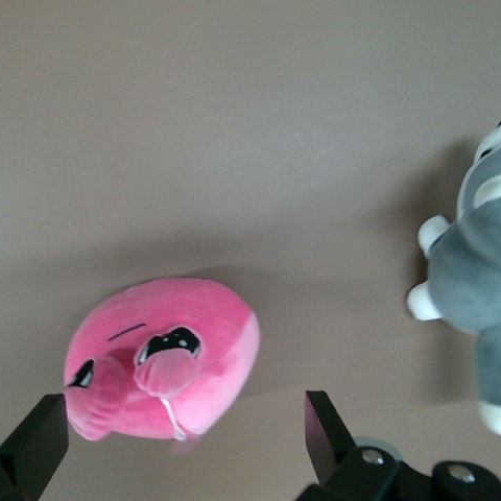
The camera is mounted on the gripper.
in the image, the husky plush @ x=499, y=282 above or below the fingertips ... above
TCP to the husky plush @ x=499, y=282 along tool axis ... 180 millimetres
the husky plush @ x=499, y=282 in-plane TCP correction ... 258 millimetres to the right; 13 millimetres up
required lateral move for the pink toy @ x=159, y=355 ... left
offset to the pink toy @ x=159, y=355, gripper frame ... 25 millimetres to the left; 24 millimetres down; 111 millimetres forward
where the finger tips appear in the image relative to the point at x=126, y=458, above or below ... above
